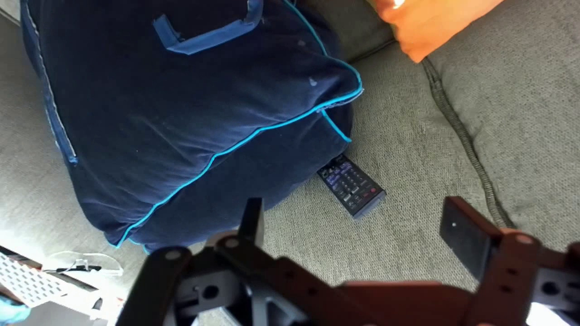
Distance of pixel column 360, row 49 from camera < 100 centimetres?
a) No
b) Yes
b)
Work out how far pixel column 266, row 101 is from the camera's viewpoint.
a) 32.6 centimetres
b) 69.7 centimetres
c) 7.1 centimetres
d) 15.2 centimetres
a)
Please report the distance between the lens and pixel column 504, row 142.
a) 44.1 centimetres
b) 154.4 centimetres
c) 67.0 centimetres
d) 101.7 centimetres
a)
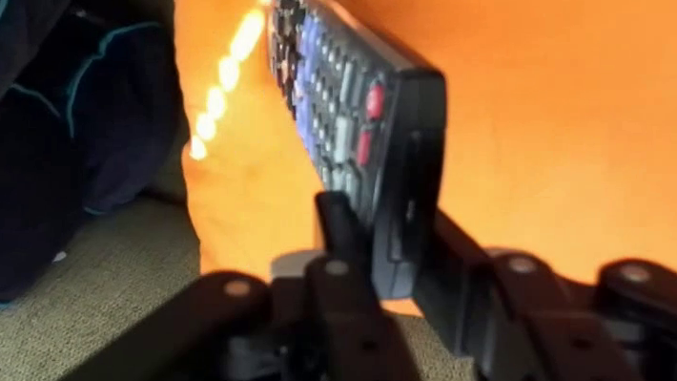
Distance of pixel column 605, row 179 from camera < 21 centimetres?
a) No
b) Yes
a)
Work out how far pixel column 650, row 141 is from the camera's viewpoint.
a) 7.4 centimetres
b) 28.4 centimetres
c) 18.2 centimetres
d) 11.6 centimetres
b)
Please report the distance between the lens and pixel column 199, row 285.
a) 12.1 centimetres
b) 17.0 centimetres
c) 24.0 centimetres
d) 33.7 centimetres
a)
